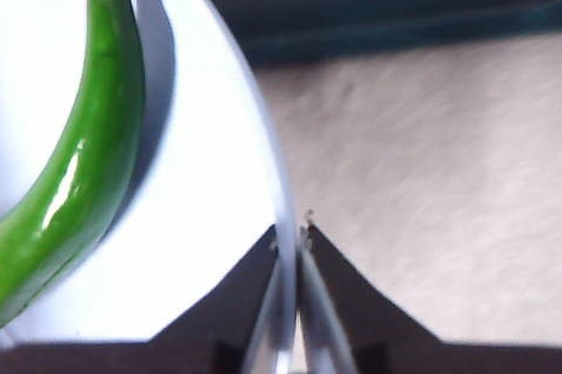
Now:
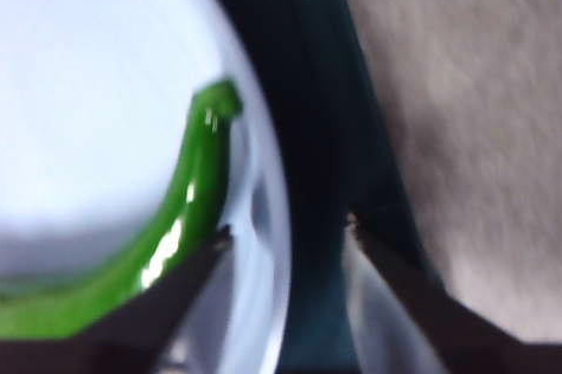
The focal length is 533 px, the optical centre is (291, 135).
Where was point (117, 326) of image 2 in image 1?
on the gripper
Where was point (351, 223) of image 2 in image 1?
on the gripper
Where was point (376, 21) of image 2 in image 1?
out of view
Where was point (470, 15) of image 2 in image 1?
out of view
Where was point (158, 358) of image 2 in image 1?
on the gripper
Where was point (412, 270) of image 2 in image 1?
on the gripper
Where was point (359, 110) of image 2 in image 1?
out of view
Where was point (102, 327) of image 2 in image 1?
on the gripper
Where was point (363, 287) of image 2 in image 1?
on the gripper
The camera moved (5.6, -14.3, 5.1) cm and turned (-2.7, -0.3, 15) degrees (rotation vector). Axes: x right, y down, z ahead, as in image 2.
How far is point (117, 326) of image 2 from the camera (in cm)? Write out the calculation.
Same point in image 1: it moves with the camera, so can't triangulate
Estimated depth ~ 8.4 cm
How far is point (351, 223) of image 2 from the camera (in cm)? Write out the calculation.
Same point in image 1: it moves with the camera, so can't triangulate
Estimated depth ~ 13.2 cm
